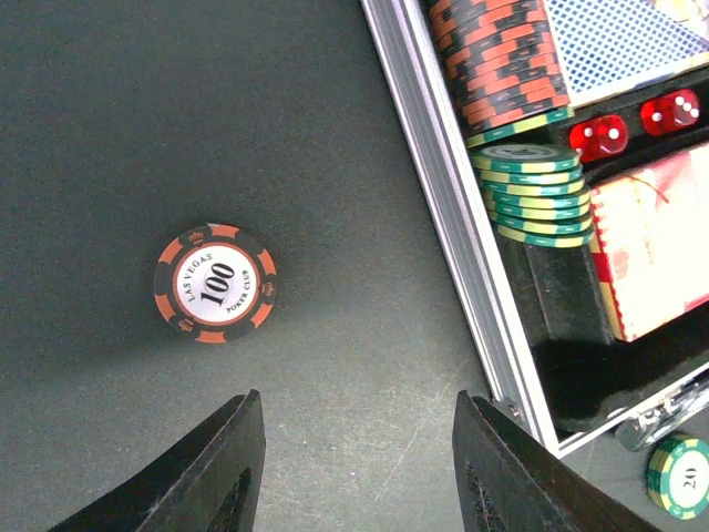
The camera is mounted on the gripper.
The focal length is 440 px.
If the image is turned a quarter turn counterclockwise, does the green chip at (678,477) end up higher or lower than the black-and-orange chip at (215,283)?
higher
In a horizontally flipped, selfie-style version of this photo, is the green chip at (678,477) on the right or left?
left
